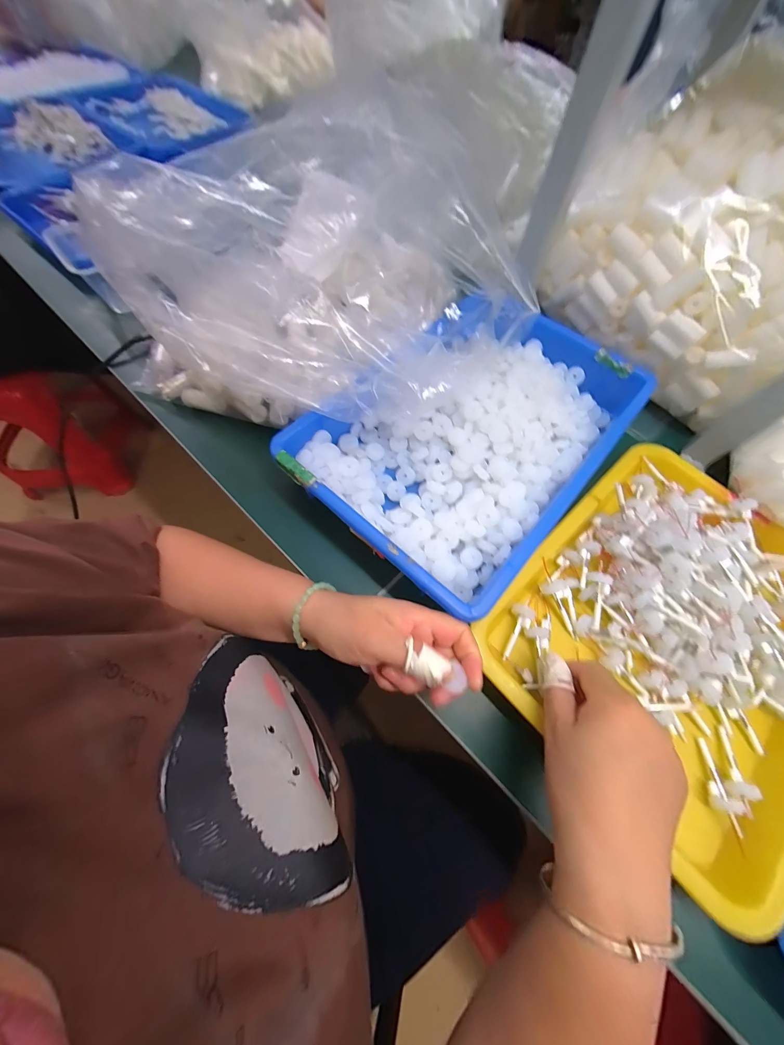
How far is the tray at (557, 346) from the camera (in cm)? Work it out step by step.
Opposite edges: (563, 326), (372, 548)
True size: about 31.2 cm
Size in the image = sqrt((563 - 372)^2 + (548 - 326)^2) = 293 px
Focal length: about 340 px
Distance from the camera = focal length * true size / size in the image = 340 * 31.2 / 293 = 36.2 cm
